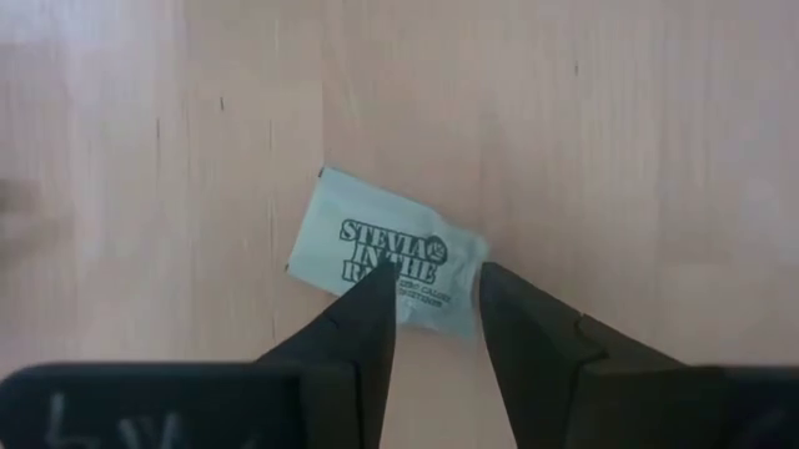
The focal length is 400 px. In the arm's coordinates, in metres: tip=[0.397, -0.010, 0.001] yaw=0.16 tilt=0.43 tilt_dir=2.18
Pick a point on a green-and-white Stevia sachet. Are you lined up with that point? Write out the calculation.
Green-and-white Stevia sachet: at (367, 226)
Where the gripper would land: (439, 290)
Error right in the image ≈ -0.021 m
Error up in the image ≈ 0.018 m
Image right, in the arm's axes = (cos(yaw), sin(yaw)) = (cos(0.16), sin(0.16)) = (0.987, 0.159)
Image up, in the arm's axes = (-sin(yaw), cos(yaw)) = (-0.159, 0.987)
Move = error right * image right + error up * image up = -0.021 * (0.987, 0.159) + 0.018 * (-0.159, 0.987) = (-0.024, 0.014) m
Goal = tip + move = (0.397, -0.010) + (-0.024, 0.014) = (0.373, 0.004) m
Length of the move = sqrt((-0.024)^2 + 0.014^2) = 0.028 m
Lined up (within 0.02 m)? 0.028 >= 0.02, so no
